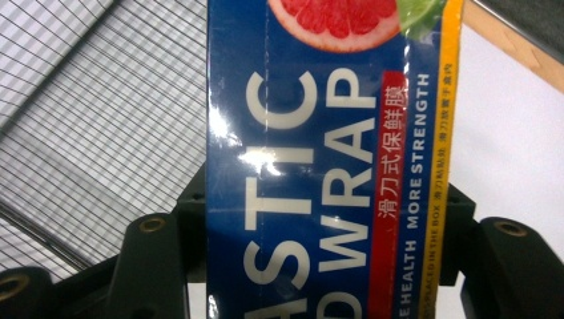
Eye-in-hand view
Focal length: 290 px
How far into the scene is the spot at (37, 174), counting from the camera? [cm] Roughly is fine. Approximately 27 centimeters.
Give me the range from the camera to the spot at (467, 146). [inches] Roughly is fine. Around 12 inches.
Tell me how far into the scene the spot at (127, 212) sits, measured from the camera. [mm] Its depth is about 274 millimeters.
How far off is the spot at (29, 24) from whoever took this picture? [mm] Looks like 284 millimeters.
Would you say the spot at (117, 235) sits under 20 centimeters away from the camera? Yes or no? no
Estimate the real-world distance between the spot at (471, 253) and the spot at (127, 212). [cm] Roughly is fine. They're about 28 centimeters apart.
